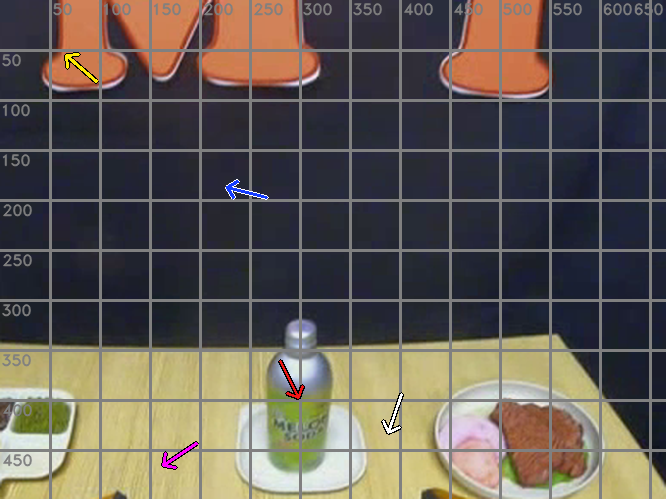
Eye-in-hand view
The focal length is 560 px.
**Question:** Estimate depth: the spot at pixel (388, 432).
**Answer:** about 59.0 cm

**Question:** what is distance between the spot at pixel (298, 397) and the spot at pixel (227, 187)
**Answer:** about 34.6 cm

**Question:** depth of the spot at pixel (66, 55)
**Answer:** about 59.1 cm

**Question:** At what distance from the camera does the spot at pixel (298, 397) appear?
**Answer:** about 47.3 cm

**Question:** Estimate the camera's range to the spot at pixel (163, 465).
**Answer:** about 52.4 cm

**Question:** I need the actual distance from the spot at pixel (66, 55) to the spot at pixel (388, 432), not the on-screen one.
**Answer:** about 63.7 cm

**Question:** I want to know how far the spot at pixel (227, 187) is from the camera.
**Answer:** about 70.0 cm

